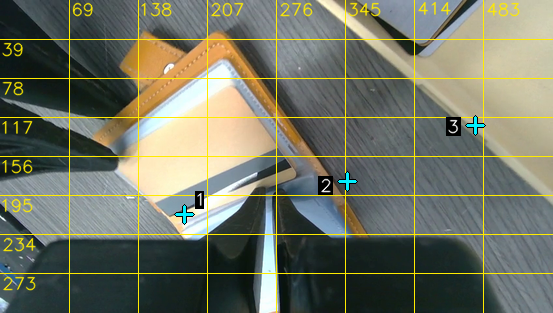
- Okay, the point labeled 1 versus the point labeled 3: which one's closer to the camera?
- the point labeled 3
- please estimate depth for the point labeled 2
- 140 millimeters
